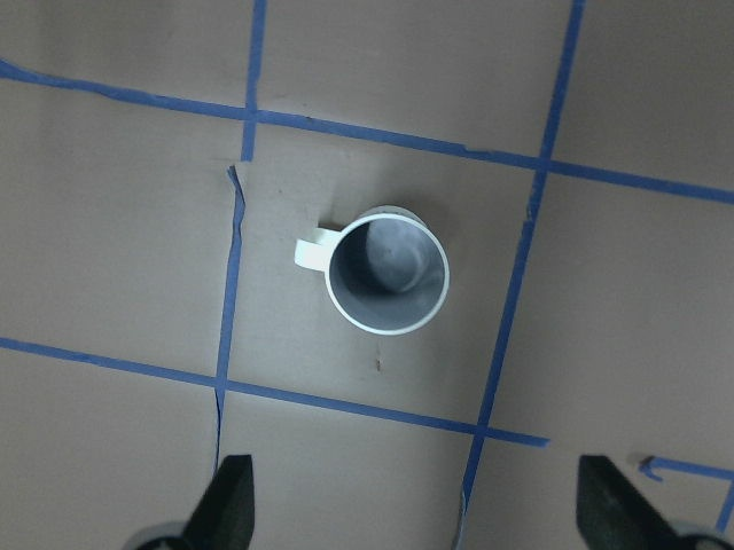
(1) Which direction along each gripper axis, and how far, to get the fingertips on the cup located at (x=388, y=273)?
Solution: 0.1 cm to the right / 2.7 cm up / 30.1 cm forward.
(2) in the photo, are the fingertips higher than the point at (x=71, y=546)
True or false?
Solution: True.
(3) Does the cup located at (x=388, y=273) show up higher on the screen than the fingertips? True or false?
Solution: True.
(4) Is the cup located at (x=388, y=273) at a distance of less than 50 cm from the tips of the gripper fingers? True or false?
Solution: True.
